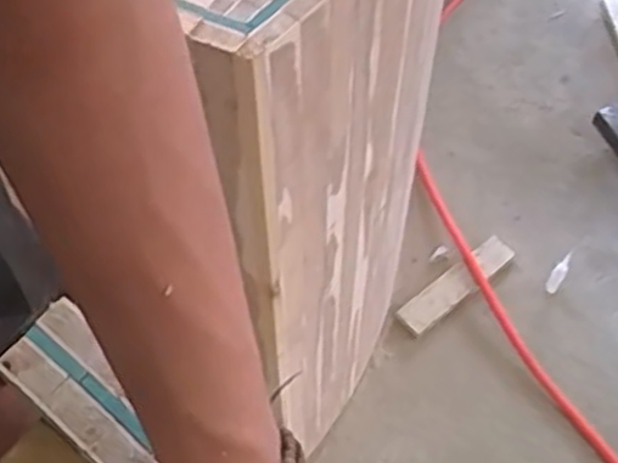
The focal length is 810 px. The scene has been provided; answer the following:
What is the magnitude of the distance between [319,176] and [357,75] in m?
0.093

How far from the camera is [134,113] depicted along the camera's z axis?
0.223 meters

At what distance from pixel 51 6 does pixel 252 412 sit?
0.136m

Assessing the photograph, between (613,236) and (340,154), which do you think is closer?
(340,154)

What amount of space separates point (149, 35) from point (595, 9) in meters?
1.692

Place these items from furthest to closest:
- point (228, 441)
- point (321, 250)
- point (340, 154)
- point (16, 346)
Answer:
point (321, 250), point (340, 154), point (16, 346), point (228, 441)

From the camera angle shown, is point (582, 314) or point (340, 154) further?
point (582, 314)

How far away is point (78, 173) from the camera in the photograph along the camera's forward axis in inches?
9.06

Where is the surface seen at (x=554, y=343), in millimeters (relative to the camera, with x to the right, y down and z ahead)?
(401, 183, 1322)

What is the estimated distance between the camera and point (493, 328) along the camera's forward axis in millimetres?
1343

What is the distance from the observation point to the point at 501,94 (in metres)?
1.745

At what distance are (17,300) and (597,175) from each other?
1211 mm

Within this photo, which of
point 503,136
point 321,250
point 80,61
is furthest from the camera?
point 503,136

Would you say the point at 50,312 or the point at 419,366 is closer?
the point at 50,312

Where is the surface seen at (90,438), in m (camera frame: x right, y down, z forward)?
(-0.091, 0.086, 0.342)

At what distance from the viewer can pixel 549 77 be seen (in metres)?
1.691

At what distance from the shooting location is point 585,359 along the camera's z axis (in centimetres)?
129.4

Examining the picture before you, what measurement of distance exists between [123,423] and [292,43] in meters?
0.256

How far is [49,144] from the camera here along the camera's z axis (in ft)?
0.751

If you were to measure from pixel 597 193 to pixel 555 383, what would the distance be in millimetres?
399

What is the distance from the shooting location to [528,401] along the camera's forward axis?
126.7 centimetres

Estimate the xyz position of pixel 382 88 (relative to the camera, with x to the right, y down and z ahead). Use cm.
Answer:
(6.3, -12.2, 68.2)

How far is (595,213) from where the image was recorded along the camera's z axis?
4.755 ft
